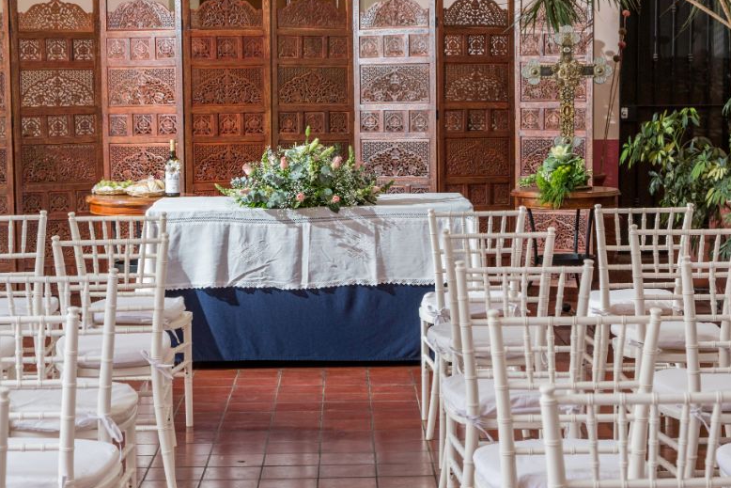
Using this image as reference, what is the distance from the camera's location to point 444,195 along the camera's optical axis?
6593mm

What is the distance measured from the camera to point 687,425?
9.29ft

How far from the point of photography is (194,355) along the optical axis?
6.19 m

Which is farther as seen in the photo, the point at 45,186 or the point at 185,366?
the point at 45,186

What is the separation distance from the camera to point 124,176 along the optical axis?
8947 millimetres

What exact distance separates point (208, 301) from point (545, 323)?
365 cm

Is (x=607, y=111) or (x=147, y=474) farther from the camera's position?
(x=607, y=111)

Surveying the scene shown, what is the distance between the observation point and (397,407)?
5.58 metres

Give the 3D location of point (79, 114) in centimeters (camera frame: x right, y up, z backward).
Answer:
(-211, 96, -892)

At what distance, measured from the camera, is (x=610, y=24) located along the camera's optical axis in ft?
33.5

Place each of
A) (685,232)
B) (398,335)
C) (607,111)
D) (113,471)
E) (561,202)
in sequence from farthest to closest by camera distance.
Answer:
1. (607,111)
2. (561,202)
3. (398,335)
4. (685,232)
5. (113,471)

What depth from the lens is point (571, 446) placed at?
3.01 m

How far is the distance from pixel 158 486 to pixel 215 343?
1.78 m

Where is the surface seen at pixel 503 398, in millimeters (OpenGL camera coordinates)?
(280, -313, -2466)

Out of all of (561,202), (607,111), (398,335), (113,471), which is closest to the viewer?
(113,471)

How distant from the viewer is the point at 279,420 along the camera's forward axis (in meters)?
5.37

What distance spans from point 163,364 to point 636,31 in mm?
7049

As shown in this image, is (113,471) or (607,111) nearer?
(113,471)

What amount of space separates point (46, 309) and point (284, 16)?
5.63 meters

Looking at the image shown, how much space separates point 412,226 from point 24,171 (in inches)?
158

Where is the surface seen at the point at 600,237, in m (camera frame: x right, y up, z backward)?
(0.94, 0.03, -4.82)

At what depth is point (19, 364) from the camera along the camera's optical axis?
3.23 metres

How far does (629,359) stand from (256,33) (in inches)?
152
